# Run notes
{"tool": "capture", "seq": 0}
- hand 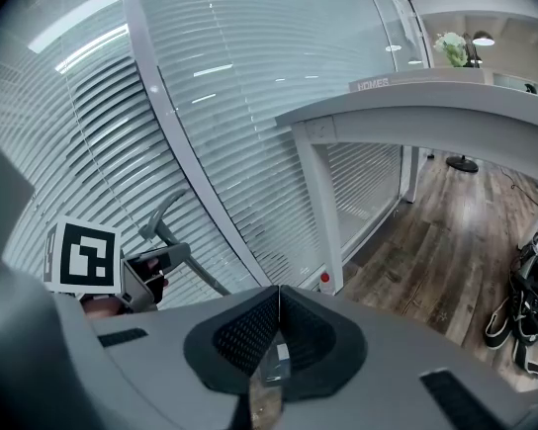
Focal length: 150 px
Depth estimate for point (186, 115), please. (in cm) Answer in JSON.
{"value_cm": 23.9}

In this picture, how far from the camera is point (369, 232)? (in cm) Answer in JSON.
{"value_cm": 74.9}

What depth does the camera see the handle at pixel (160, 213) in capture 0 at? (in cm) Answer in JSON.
{"value_cm": 19.0}

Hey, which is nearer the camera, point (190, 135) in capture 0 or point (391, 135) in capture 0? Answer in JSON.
{"value": "point (391, 135) in capture 0"}

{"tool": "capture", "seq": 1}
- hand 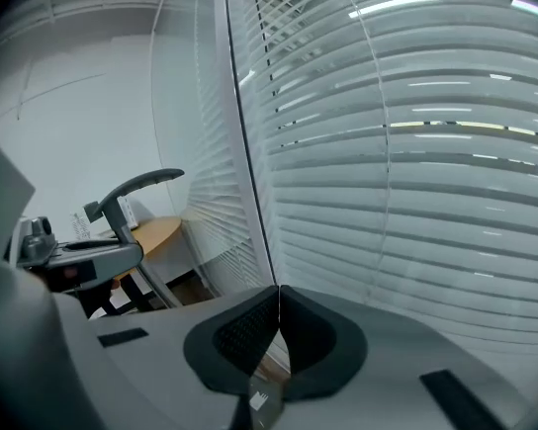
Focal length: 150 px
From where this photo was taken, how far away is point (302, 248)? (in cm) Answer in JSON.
{"value_cm": 19.1}

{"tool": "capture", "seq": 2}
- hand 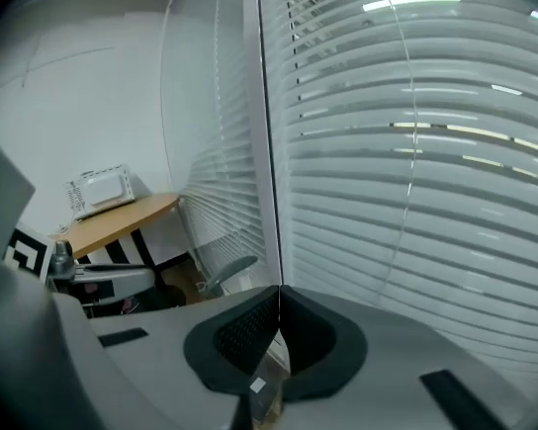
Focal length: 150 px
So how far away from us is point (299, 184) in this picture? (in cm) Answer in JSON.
{"value_cm": 18.0}

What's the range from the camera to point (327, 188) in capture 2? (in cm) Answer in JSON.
{"value_cm": 15.2}

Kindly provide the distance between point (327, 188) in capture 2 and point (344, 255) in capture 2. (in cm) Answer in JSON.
{"value_cm": 8.1}

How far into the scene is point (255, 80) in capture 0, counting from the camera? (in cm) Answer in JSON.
{"value_cm": 26.7}

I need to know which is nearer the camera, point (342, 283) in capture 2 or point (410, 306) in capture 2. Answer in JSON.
{"value": "point (410, 306) in capture 2"}

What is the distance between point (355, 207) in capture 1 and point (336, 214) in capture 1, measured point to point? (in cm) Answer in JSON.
{"value_cm": 2.1}

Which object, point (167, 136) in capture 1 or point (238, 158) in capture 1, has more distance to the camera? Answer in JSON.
{"value": "point (167, 136) in capture 1"}

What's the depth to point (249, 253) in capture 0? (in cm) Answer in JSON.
{"value_cm": 37.0}

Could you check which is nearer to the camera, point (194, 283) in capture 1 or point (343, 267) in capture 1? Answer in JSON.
{"value": "point (343, 267) in capture 1"}

